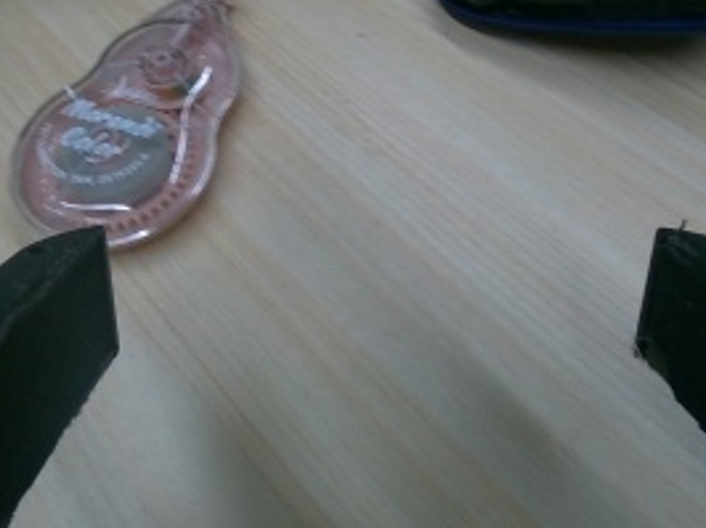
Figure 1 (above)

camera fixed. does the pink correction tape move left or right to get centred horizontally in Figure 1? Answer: right
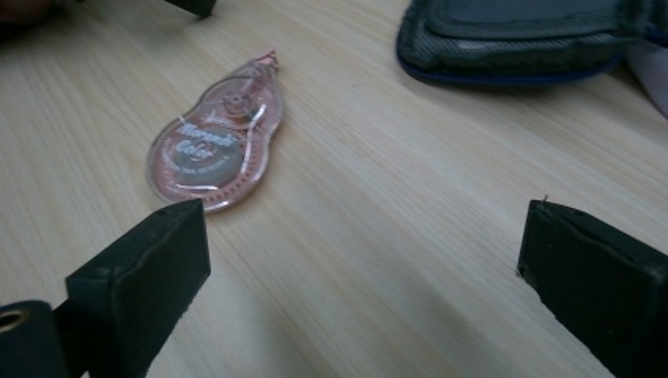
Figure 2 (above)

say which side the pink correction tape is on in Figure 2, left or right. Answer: left
